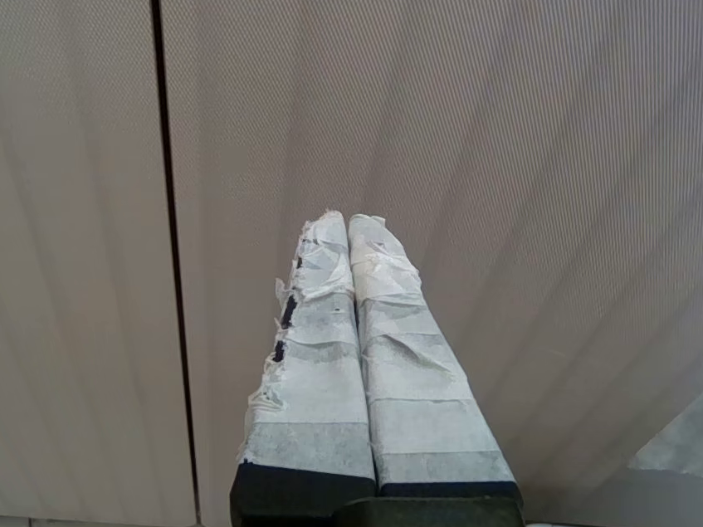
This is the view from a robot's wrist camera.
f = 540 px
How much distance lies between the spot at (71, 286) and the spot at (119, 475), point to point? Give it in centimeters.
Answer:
Estimated: 28.1 cm.
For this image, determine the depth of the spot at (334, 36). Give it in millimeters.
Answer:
Maybe 246 mm.
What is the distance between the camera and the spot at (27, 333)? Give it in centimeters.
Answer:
36.3 cm from the camera.
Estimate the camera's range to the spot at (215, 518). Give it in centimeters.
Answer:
Looks like 61.3 cm.
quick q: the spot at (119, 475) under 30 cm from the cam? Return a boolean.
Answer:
False
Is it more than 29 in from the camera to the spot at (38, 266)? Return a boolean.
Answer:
False
